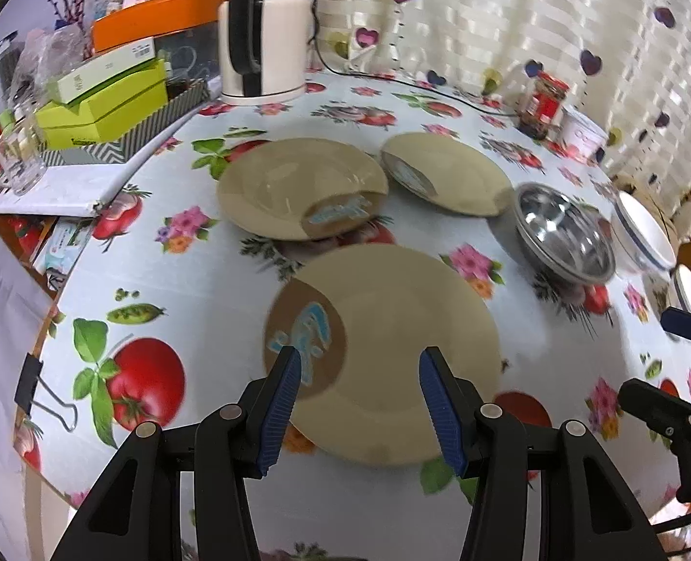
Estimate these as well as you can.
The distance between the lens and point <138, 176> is 10.4in.
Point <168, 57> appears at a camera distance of 14.3in.
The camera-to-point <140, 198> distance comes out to 9.8in.
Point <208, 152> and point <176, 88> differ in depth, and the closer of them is point <208, 152>.
